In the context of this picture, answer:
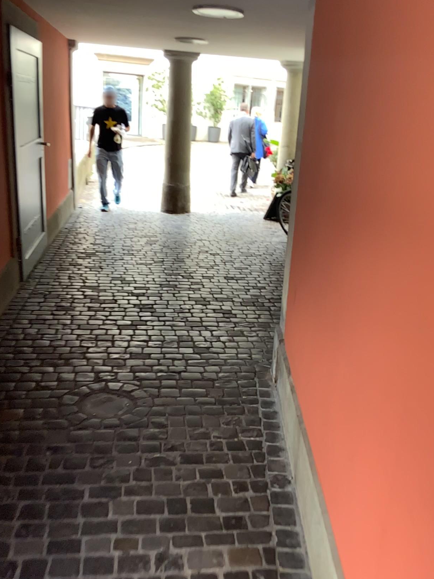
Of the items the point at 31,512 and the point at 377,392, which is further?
the point at 31,512

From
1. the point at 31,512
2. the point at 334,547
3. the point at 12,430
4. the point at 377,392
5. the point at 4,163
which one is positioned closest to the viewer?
the point at 377,392

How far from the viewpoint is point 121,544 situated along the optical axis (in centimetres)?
184

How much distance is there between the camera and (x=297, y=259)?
7.29ft

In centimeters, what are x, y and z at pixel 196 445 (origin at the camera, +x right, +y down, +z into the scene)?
(-9, 67, 242)

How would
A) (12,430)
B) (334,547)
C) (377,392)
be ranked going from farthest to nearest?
(12,430), (334,547), (377,392)

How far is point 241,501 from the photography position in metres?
2.09

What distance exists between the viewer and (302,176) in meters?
2.17

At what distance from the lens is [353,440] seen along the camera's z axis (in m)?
1.41

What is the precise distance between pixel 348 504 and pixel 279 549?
1.85 ft

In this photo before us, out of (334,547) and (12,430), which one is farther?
(12,430)

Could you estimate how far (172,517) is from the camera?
1.98 m

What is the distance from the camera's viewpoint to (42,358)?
316cm

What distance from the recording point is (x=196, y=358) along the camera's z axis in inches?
130

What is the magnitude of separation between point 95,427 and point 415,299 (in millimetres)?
1825

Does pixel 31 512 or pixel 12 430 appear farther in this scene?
pixel 12 430

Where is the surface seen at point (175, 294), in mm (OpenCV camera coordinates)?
(-330, 37, 4478)

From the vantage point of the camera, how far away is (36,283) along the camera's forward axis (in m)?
4.52

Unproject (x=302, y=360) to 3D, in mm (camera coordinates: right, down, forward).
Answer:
(321, 266, 2099)

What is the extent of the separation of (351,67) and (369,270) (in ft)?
2.22

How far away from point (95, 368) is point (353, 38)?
2.12 m

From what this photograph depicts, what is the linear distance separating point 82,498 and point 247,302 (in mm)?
2544

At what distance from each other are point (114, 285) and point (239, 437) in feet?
7.80
